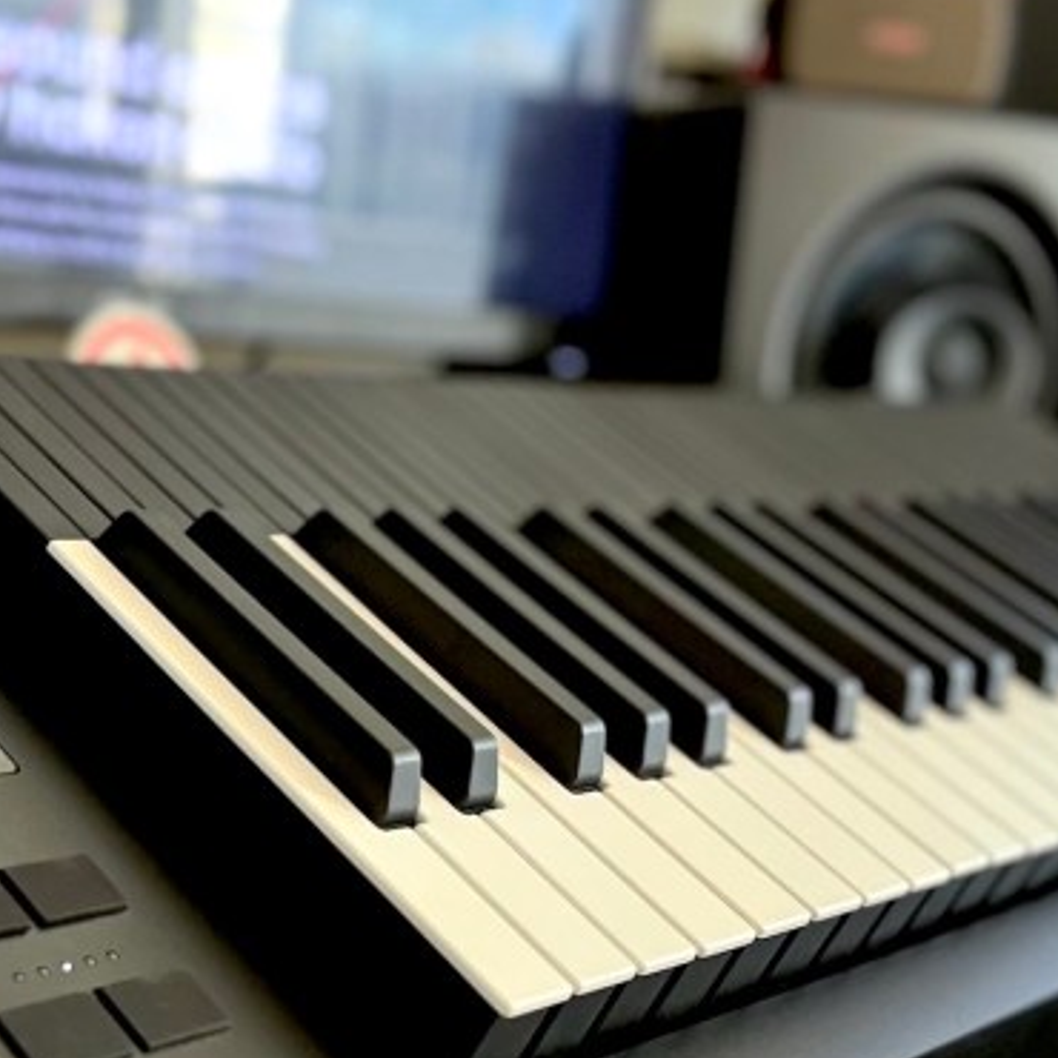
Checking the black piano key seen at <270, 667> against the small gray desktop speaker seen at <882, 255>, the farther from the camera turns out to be the small gray desktop speaker.
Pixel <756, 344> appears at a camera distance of 99 cm.
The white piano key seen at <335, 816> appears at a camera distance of 51 cm.
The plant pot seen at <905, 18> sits 103 cm from the camera.
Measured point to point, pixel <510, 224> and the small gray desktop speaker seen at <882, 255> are 15 cm apart.
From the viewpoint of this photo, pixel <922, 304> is 103 cm away.
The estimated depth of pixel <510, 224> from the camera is 101 cm.
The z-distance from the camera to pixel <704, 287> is 100 cm.
